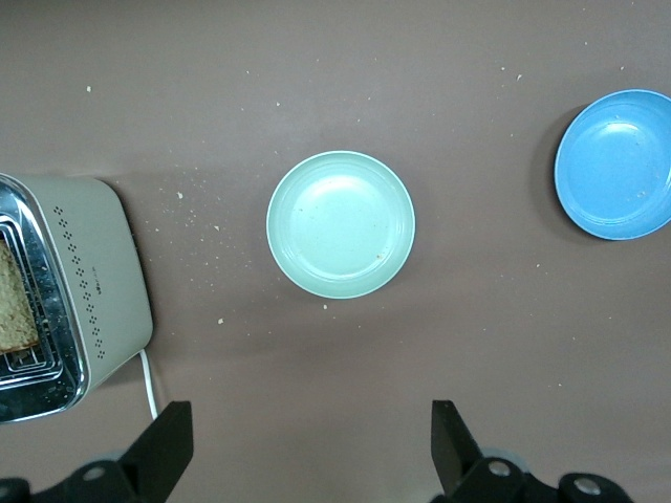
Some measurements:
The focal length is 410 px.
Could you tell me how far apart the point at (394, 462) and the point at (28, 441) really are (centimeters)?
~55.1cm.
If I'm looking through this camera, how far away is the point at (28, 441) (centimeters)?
~60.2cm.
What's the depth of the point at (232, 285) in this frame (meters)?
~0.572m.
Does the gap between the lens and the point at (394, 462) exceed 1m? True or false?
False.
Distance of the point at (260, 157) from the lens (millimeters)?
~545mm.
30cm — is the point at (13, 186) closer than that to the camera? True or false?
False.
